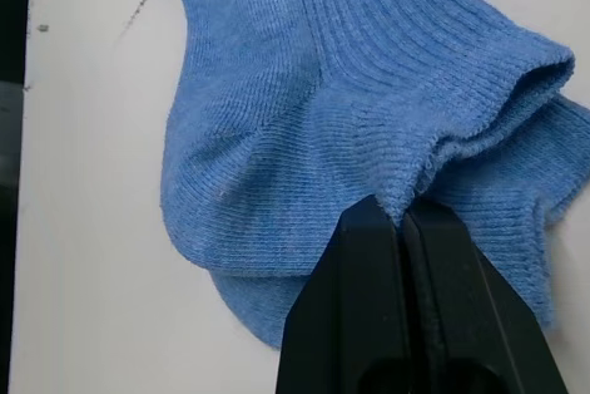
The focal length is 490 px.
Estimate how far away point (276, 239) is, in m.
0.108
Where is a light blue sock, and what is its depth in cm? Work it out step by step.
Position in the image: (346, 75)
Endpoints: (174, 104), (570, 71)
Size in the image = √((570 - 174)² + (104 - 71)²) = 397 px
True size ≈ 10.0 cm
Depth = focal length · true size / size in the image = 490 · 10.0 / 397 = 12.3 cm
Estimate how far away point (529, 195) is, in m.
0.097
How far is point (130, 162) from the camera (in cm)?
15.0
